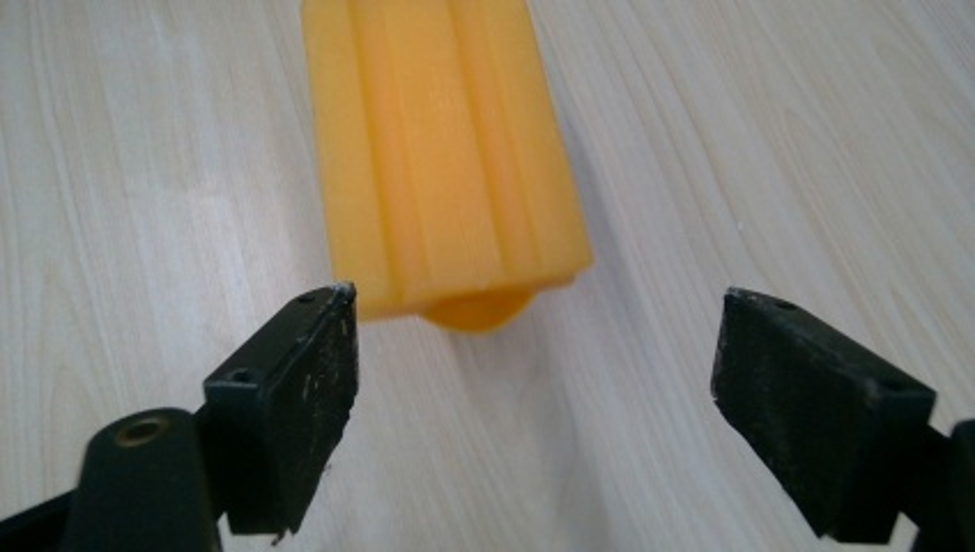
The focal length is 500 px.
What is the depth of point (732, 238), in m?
0.232
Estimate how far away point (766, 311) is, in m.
0.082
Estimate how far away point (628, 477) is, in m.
0.206
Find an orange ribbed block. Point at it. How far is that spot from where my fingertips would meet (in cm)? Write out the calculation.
Where the fingertips would meet: pixel (525, 314), depth ≈ 11.2 cm
Orange ribbed block: pixel (456, 224), depth ≈ 14.4 cm
Forward = object depth - fingertip depth = 14.4 - 11.2 = 3.2 cm
Right of the fingertips ≈ -1.7 cm
Down from the fingertips ≈ -2.4 cm
Total distance = √(forward² + right² + down²) = √(3.2² + (-1.7)² + (-2.4)²) = 4.3 cm
